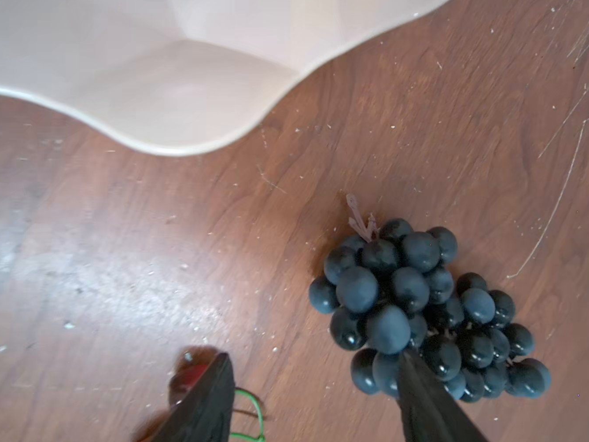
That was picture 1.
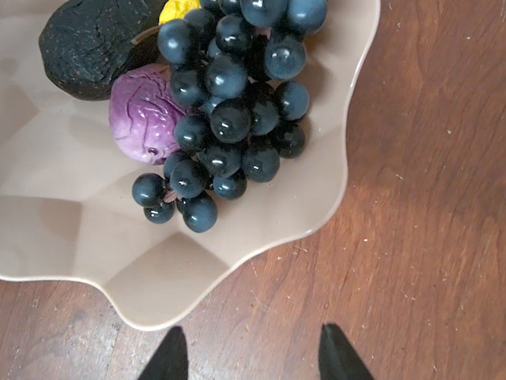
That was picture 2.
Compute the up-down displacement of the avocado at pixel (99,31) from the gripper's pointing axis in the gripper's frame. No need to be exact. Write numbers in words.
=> six centimetres up
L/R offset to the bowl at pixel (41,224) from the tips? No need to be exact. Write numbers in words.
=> twelve centimetres to the left
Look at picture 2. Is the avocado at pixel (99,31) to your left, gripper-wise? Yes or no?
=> yes
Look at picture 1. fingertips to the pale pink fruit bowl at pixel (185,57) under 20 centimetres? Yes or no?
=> yes
